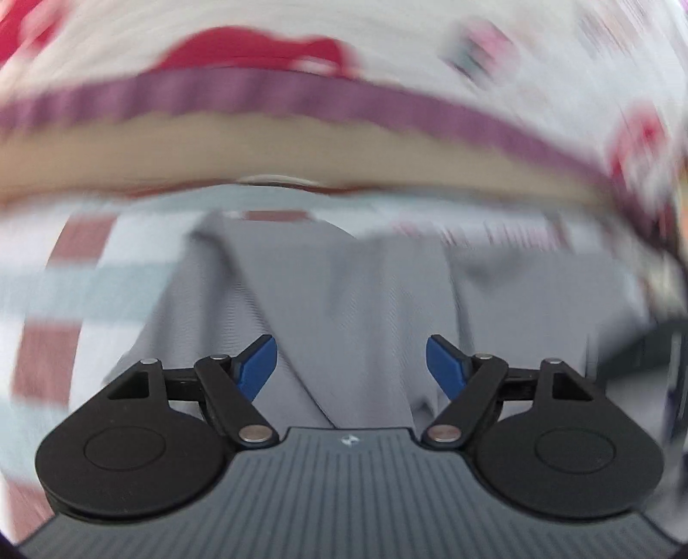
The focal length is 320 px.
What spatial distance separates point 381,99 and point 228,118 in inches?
5.89

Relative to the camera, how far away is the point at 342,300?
241 millimetres

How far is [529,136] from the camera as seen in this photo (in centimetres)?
33.3

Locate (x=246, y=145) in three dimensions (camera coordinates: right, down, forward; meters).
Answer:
(-0.104, -0.125, 0.299)

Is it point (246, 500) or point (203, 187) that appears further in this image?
point (203, 187)

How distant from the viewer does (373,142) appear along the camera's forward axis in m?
0.32

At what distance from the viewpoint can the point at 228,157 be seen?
0.30m

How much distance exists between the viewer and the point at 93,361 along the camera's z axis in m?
0.16

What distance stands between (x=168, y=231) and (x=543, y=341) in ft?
1.17

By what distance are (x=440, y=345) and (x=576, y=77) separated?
1.310 ft

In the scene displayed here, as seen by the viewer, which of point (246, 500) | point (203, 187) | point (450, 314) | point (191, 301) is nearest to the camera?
point (246, 500)

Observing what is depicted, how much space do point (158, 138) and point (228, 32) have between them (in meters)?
0.13

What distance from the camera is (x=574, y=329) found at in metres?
0.28

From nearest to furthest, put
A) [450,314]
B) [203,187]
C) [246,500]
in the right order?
[246,500] → [450,314] → [203,187]

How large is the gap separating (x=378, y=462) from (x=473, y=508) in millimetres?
21

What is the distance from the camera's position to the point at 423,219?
33.9 centimetres

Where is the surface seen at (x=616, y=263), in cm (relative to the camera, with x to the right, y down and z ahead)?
(45.7, -0.9, 40.5)

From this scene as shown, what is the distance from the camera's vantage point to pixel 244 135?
28.9 centimetres

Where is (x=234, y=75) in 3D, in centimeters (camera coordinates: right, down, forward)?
(-10.2, -17.3, 23.6)

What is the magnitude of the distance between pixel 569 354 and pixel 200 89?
1.409ft

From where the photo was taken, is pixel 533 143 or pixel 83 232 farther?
pixel 533 143

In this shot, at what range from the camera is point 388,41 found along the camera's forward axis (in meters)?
0.24
